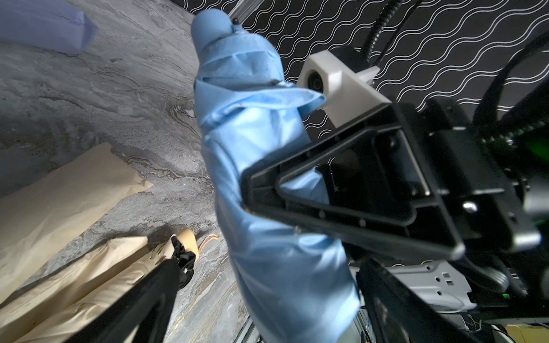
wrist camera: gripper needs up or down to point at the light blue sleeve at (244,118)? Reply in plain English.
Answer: Up in the wrist-cam view.
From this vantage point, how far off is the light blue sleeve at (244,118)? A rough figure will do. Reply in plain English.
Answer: 0.08 m, roughly.
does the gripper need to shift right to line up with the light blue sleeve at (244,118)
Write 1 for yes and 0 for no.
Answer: 0
